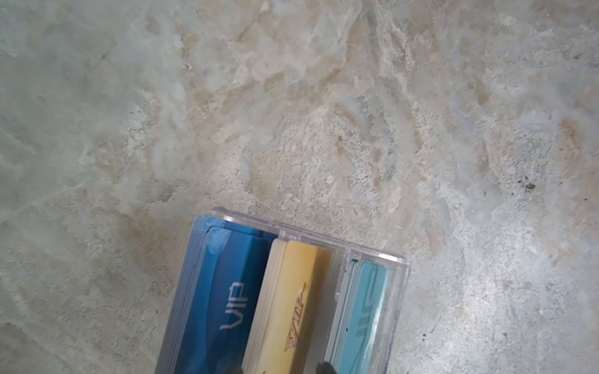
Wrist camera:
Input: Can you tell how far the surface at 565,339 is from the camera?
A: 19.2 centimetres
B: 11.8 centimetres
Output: A
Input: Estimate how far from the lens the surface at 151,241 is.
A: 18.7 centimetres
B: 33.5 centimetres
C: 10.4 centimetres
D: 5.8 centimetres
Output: A
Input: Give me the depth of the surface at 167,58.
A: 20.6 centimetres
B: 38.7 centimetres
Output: A
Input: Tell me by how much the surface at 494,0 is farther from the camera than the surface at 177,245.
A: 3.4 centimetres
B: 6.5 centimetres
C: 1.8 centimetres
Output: A
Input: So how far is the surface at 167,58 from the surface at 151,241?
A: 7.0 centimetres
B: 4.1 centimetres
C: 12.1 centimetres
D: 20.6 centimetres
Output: C
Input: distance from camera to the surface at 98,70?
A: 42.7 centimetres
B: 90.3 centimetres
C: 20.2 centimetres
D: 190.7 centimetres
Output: C
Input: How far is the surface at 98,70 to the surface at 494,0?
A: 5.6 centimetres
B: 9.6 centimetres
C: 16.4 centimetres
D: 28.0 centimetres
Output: D
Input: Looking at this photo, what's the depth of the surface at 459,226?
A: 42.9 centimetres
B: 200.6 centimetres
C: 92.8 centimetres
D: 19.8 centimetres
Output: D
